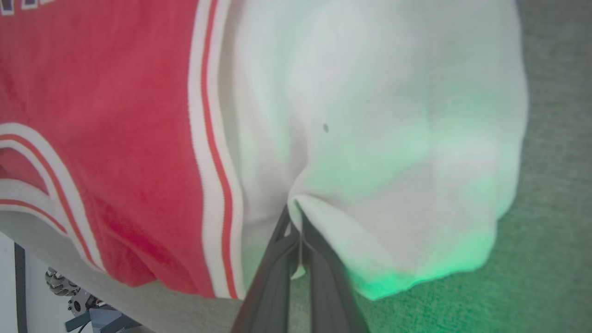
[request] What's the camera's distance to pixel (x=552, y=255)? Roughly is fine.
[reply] Roughly 6cm
